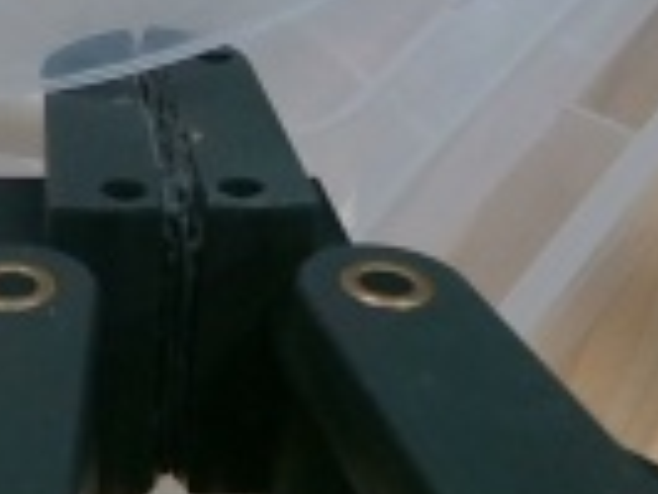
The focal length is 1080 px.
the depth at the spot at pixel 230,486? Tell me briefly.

Around 0.094m.

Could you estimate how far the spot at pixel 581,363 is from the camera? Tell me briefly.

0.272m from the camera.

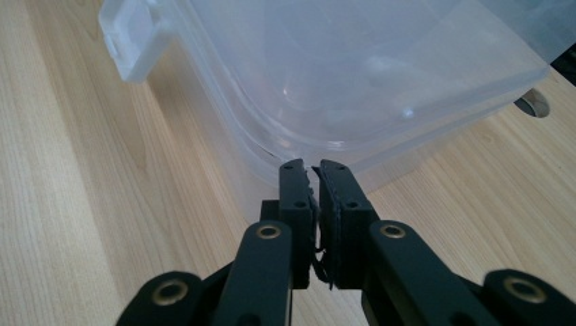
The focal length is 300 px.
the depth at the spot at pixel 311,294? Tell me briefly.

Around 0.192m.

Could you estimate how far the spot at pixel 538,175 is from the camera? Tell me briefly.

0.280m from the camera.

